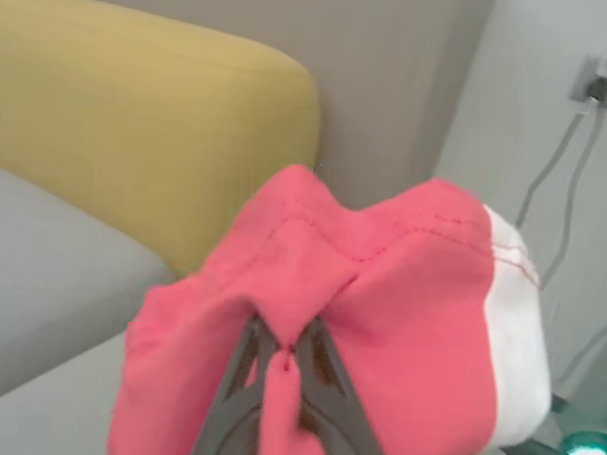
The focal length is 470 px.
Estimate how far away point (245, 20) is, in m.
0.920
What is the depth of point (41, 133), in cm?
88.4
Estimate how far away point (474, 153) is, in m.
1.016
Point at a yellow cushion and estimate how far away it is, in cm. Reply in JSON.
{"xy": [139, 110], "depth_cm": 75.6}
